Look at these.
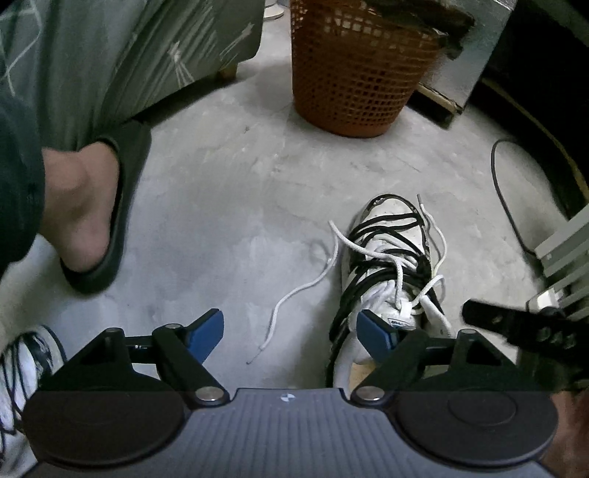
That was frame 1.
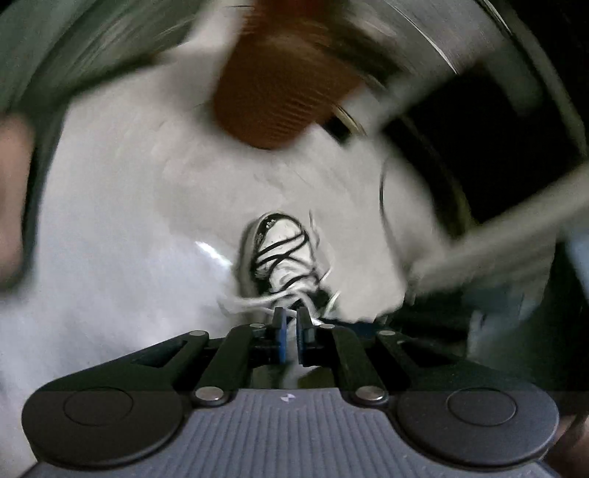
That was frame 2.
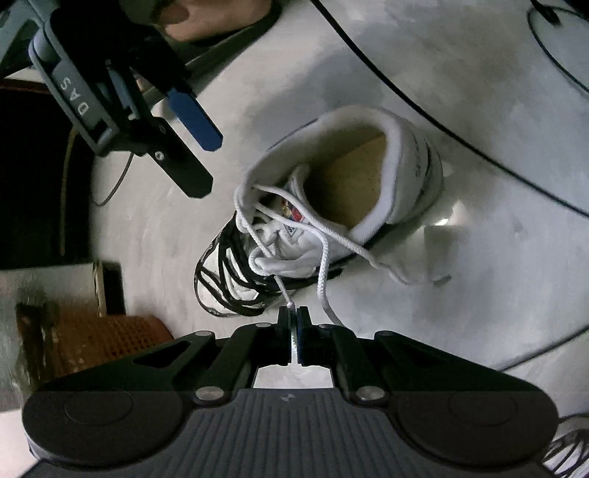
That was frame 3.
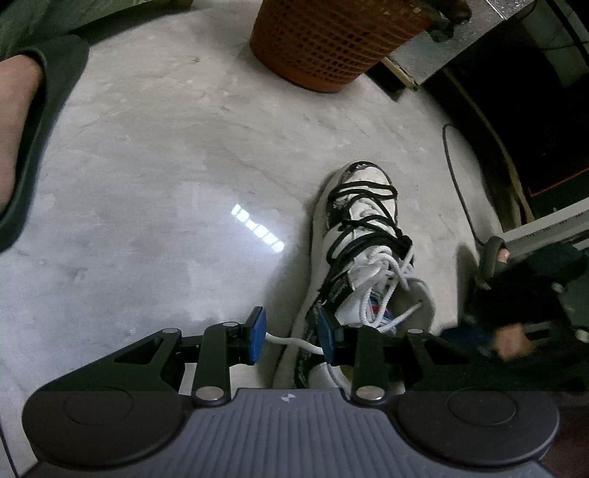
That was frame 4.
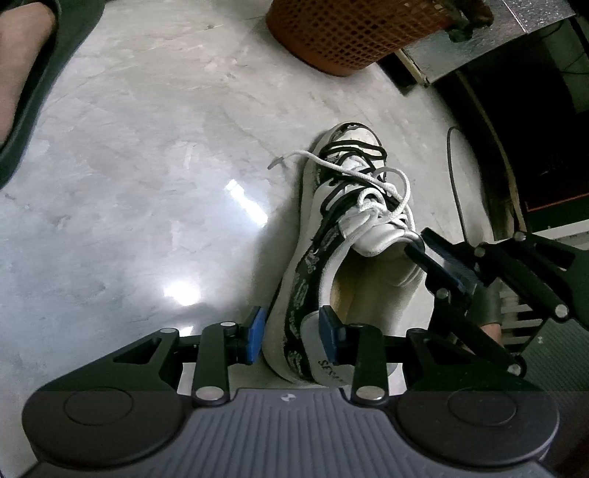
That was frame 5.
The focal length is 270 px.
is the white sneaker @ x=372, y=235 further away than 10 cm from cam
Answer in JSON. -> {"estimate": true}
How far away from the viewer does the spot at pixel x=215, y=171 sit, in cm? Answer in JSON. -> {"estimate_cm": 24.1}
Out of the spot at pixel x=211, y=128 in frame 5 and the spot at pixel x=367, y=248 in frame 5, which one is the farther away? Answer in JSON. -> {"estimate": "spot at pixel x=211, y=128 in frame 5"}
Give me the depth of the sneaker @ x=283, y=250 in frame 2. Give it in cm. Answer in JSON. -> {"estimate_cm": 30.9}
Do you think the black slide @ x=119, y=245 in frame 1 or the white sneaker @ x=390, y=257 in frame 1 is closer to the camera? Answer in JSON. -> {"estimate": "white sneaker"}
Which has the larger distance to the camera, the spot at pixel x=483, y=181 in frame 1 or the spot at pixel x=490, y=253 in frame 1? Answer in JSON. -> {"estimate": "spot at pixel x=483, y=181 in frame 1"}
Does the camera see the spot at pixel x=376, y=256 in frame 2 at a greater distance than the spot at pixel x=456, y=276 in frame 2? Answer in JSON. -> {"estimate": true}
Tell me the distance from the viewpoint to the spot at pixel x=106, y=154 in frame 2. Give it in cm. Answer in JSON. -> {"estimate_cm": 29.8}
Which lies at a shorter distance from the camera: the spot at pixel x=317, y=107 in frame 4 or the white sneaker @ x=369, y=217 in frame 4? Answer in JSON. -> {"estimate": "white sneaker @ x=369, y=217 in frame 4"}
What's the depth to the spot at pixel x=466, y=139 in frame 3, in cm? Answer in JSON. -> {"estimate_cm": 19.5}
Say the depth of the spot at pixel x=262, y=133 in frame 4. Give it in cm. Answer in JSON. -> {"estimate_cm": 30.2}
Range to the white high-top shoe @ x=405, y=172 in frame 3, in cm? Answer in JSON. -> {"estimate_cm": 13.8}
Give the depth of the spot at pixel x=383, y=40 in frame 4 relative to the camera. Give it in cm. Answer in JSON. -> {"estimate_cm": 27.0}
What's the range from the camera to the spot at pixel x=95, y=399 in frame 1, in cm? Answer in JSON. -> {"estimate_cm": 4.6}
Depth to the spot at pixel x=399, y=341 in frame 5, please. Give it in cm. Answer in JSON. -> {"estimate_cm": 9.4}
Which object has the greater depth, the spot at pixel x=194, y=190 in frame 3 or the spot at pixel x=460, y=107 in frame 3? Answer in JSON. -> {"estimate": "spot at pixel x=460, y=107 in frame 3"}
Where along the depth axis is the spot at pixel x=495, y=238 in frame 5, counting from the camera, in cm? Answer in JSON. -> {"estimate_cm": 65.4}
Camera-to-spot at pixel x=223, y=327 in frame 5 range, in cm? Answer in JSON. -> {"estimate_cm": 9.7}
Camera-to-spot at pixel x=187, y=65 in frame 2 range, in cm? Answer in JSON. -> {"estimate_cm": 45.8}
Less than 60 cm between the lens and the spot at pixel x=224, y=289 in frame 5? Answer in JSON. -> {"estimate": true}
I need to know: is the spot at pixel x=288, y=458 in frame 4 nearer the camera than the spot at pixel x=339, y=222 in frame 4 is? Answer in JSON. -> {"estimate": true}
